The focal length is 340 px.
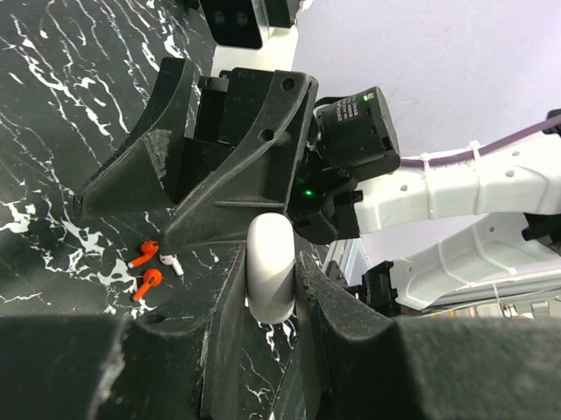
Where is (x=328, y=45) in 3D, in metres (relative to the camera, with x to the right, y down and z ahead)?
(0.101, -0.313, 0.641)

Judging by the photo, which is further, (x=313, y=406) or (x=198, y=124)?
(x=198, y=124)

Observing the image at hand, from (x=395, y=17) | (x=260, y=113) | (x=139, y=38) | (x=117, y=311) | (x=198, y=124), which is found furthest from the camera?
(x=395, y=17)

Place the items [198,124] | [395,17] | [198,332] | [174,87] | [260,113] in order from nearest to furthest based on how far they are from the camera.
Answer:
[198,332] → [260,113] → [174,87] → [198,124] → [395,17]

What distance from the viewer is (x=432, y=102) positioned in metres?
0.63

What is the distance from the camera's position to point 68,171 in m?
0.28

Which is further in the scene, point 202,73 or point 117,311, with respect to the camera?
point 202,73

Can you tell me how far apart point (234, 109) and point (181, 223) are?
0.327ft

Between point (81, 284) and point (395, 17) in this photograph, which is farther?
point (395, 17)

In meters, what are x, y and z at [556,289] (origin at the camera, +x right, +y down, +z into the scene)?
(0.532, 0.145, 0.640)

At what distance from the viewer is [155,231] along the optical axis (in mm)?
336

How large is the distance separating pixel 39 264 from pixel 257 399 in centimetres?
26.8

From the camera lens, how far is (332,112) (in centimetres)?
27.1

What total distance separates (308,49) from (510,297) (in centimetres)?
63.3

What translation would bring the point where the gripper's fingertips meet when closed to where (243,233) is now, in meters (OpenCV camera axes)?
(-0.016, -0.007, 0.048)

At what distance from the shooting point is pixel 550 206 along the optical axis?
29.5 cm

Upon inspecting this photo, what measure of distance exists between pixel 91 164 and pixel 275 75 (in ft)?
0.64

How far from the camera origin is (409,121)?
2.159ft

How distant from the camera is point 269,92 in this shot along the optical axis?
0.635ft

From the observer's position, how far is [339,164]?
282 millimetres

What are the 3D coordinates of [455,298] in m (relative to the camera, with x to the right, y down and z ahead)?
(0.386, 0.185, 0.727)

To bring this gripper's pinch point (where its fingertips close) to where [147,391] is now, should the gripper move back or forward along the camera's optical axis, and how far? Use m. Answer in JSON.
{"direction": "back", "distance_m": 0.101}

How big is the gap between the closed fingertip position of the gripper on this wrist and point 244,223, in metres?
0.05

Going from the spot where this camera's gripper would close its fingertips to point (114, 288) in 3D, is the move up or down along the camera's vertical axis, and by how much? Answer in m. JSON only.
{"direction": "down", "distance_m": 0.044}

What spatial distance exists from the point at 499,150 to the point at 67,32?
41.0 centimetres

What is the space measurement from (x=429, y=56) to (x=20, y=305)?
26.19 inches

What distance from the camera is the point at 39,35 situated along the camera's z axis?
0.963 feet
